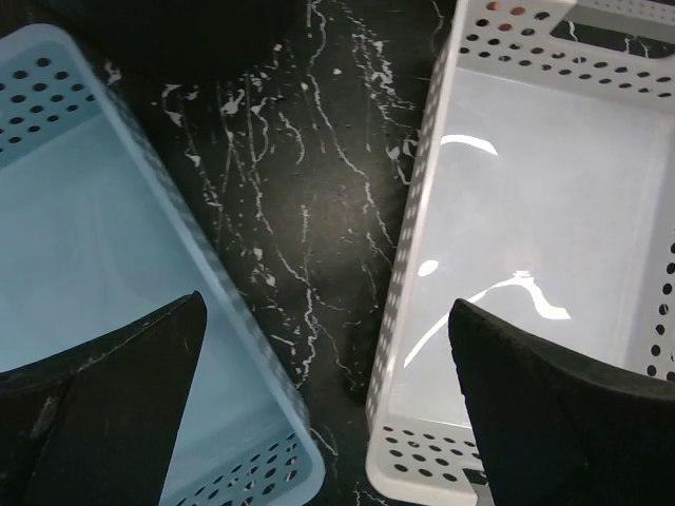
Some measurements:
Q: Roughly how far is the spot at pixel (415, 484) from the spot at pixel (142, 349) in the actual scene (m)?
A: 0.182
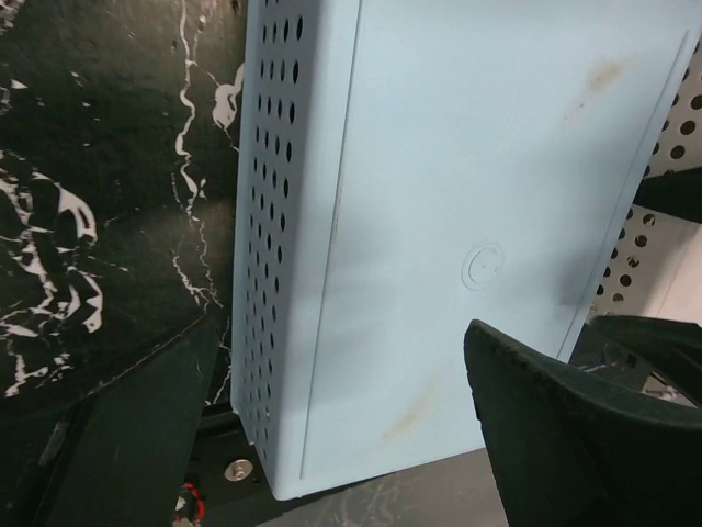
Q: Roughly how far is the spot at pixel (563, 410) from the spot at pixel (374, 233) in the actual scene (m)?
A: 0.108
